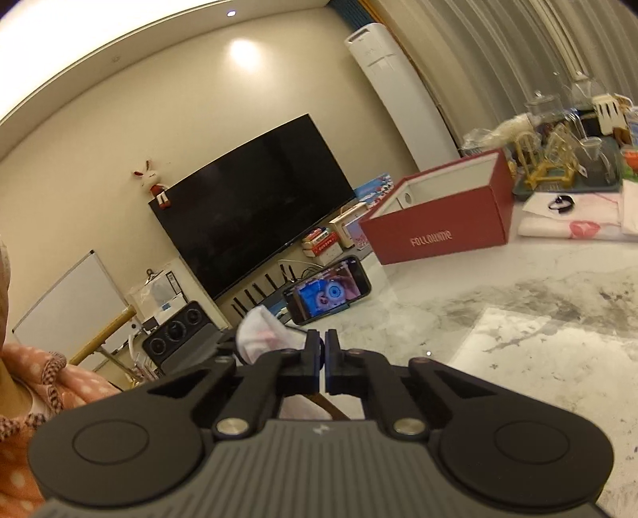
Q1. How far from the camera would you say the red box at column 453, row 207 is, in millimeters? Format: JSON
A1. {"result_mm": 444}

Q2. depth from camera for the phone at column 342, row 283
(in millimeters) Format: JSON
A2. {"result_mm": 542}

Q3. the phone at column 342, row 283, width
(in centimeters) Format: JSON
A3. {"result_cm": 7.4}

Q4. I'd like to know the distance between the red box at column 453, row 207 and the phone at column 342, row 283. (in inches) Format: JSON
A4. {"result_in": 9.3}

